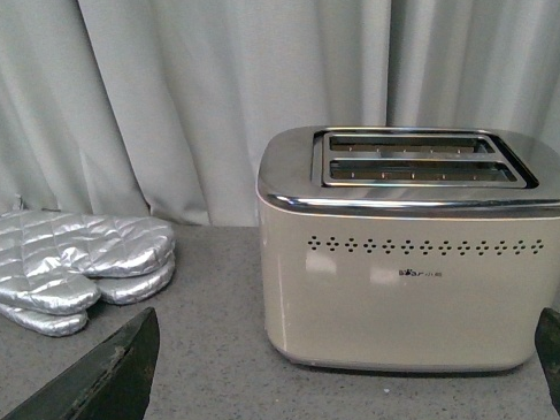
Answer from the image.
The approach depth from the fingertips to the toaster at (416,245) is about 19.7cm.
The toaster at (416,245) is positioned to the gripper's right.
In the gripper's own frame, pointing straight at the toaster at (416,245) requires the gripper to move down.
